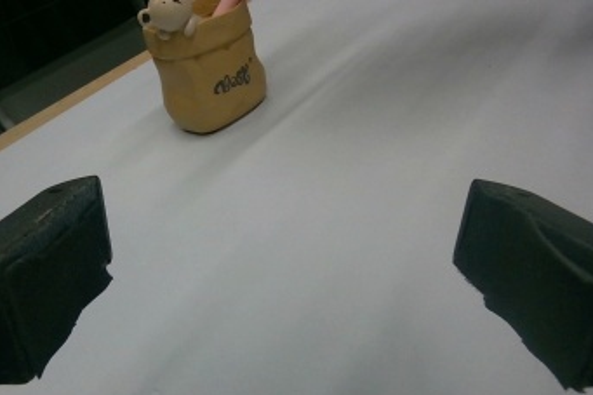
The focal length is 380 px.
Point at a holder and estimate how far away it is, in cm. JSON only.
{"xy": [211, 73], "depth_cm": 26.3}
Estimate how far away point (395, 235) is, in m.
0.184
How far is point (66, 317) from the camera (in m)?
0.079
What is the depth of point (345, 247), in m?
0.186
